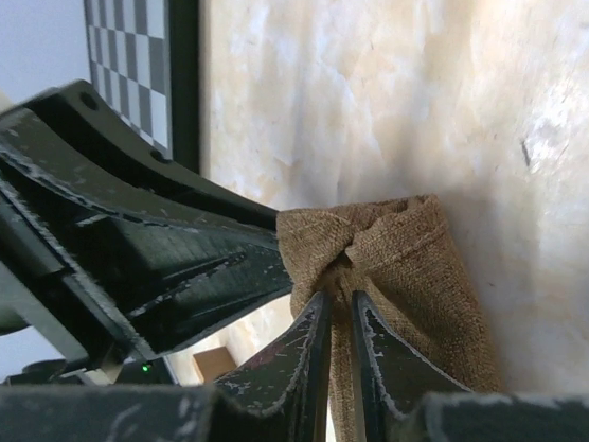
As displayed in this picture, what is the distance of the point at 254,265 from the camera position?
18.2cm

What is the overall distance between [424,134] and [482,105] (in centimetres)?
2.4

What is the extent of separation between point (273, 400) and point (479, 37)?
0.365 ft

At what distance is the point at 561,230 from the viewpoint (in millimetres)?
109

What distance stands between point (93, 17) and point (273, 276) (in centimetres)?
43.9

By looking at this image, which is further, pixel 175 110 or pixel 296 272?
pixel 175 110

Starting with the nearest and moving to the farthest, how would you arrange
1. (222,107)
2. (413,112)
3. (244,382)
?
(244,382)
(413,112)
(222,107)

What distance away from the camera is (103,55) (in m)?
0.484

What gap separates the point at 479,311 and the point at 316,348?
0.061m

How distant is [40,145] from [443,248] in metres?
0.131

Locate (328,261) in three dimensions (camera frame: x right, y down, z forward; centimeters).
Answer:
(1.1, 1.3, 14.7)

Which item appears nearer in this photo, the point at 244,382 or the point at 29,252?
the point at 244,382

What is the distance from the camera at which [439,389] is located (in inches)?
2.84

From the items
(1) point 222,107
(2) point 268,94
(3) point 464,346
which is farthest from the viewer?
(1) point 222,107

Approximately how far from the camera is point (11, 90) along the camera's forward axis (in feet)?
2.017

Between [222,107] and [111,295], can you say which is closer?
[111,295]

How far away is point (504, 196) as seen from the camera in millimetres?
123

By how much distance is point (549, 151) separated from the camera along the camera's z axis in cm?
11.0

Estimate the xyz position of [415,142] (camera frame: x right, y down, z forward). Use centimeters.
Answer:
(4.1, -2.6, 15.1)

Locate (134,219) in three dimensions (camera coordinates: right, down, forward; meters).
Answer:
(-0.054, 0.000, 0.163)

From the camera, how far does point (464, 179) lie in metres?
0.135

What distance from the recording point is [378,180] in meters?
0.170

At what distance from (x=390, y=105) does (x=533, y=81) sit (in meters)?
0.056
